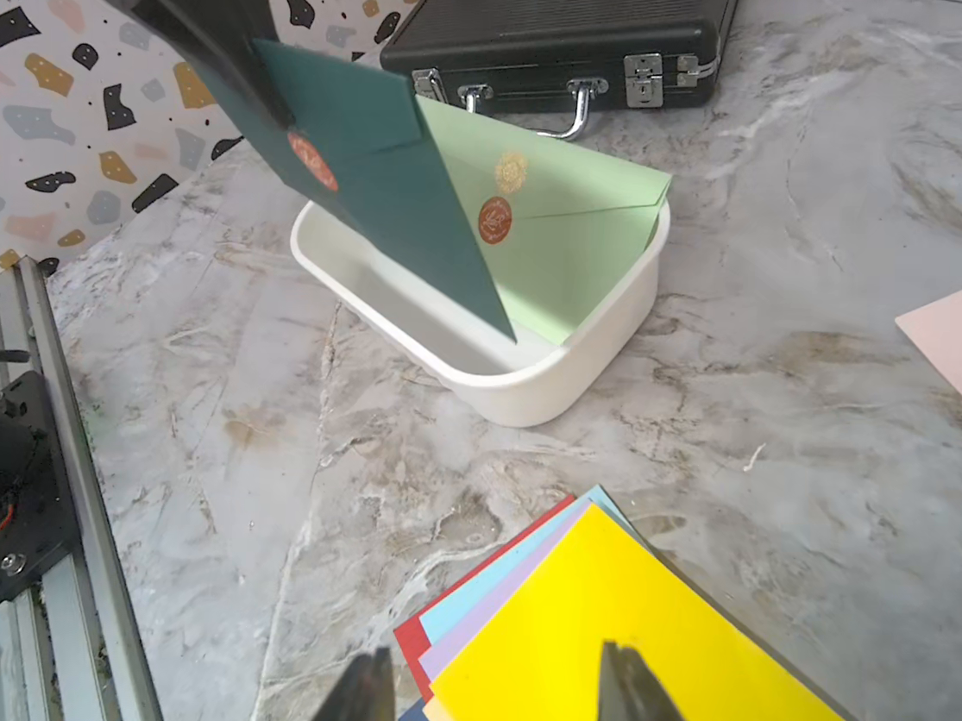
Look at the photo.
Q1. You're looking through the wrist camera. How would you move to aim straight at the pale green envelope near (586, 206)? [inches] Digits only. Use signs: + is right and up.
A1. [2.0, 0.2]

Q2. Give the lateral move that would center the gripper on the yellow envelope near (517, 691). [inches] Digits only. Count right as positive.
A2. 0.3

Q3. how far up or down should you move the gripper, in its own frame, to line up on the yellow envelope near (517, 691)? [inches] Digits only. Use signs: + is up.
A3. -5.8

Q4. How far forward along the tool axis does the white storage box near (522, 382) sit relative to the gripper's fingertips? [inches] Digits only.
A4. 7.2

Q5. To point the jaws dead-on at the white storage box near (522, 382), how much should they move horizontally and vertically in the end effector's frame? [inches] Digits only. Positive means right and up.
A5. [0.4, -2.0]

